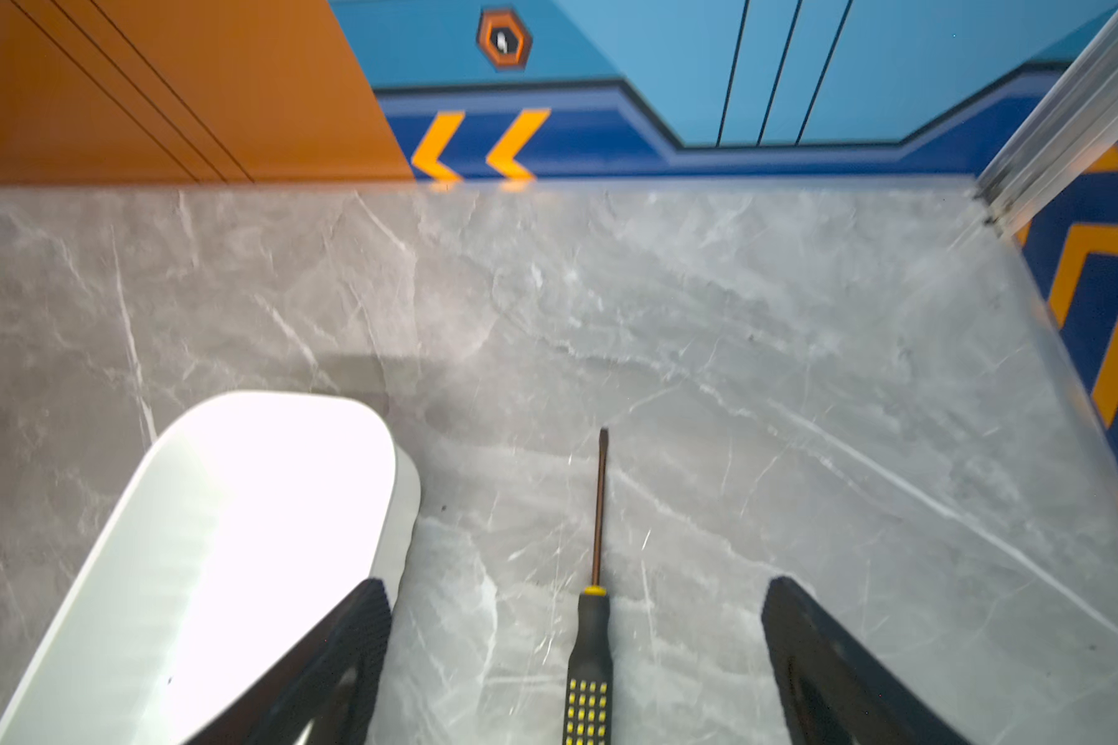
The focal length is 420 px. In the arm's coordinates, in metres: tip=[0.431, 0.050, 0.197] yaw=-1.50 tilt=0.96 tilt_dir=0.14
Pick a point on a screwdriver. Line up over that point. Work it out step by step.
Screwdriver: at (592, 644)
Where the gripper would land: (616, 609)
Gap right in the picture: about -0.013 m
Gap up in the picture: about -0.017 m
Picture right, in the arm's axes = (cos(yaw), sin(yaw)) = (cos(-1.50), sin(-1.50)) = (0.071, -0.997)
Picture up, in the arm's axes = (-sin(yaw), cos(yaw)) = (0.997, 0.071)
Move = gap right * picture right + gap up * picture up = -0.013 * (0.071, -0.997) + (-0.017) * (0.997, 0.071) = (-0.018, 0.012) m
New position = tip + move = (0.431, 0.050) + (-0.018, 0.012) = (0.413, 0.062) m
Length of the move = sqrt((-0.018)^2 + 0.012^2) = 0.022 m
Lined up before moving (within 0.02 m)? 0.022 >= 0.02, so no
